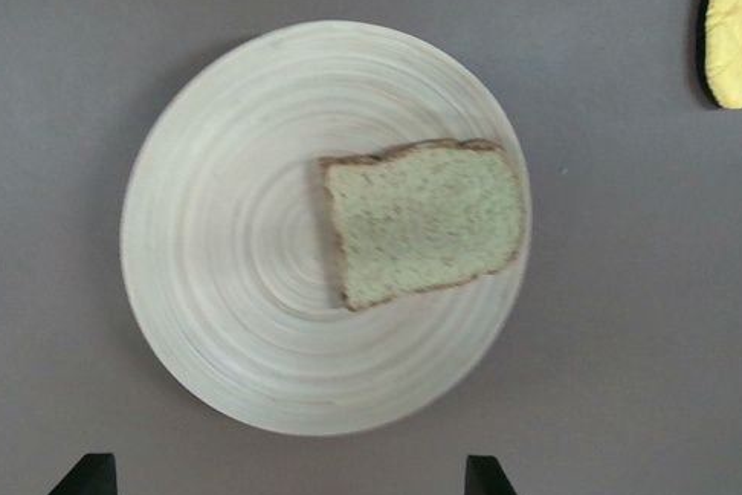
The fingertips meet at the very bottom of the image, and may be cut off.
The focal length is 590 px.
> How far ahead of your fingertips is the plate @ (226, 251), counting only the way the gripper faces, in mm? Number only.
267
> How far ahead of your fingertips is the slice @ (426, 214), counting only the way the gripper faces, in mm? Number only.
281
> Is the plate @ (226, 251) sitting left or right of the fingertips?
left
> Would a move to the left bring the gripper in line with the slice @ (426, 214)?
No.
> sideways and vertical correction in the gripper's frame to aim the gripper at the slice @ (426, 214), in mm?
right 82, up 76
